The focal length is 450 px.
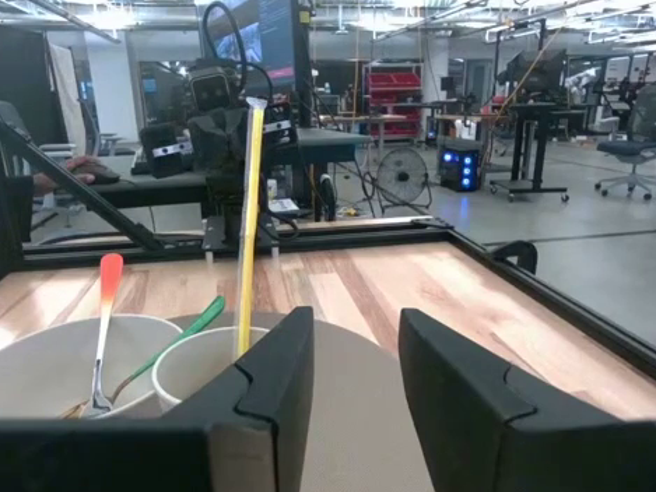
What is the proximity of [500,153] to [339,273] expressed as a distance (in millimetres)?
4991

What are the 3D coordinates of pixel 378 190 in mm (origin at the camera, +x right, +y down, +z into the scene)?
(419, -463, 3822)

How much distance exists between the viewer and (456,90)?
511.3 cm

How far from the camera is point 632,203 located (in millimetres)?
4292

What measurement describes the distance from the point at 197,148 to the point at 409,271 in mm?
350

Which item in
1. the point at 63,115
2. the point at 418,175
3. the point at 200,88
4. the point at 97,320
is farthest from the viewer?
the point at 418,175

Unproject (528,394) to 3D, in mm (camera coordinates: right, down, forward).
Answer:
(28, 21, 65)

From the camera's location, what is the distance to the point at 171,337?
374 millimetres

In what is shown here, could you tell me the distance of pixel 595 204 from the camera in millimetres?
4259

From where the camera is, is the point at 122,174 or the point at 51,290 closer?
the point at 51,290

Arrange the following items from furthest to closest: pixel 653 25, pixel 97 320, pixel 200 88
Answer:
pixel 653 25
pixel 200 88
pixel 97 320

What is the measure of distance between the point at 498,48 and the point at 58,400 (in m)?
5.624

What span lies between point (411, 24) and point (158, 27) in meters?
2.670

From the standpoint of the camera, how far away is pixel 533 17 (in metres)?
4.941

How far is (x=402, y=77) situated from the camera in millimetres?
4998

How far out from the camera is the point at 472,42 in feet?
16.959

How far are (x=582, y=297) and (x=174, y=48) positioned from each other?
424.9 centimetres

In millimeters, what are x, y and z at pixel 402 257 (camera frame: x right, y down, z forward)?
(119, 19, 738)

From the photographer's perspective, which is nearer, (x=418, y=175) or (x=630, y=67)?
(x=418, y=175)

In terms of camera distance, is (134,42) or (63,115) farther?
(134,42)

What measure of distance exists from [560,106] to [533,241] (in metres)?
1.600

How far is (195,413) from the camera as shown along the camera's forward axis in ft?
0.195

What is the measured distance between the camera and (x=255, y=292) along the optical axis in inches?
24.28
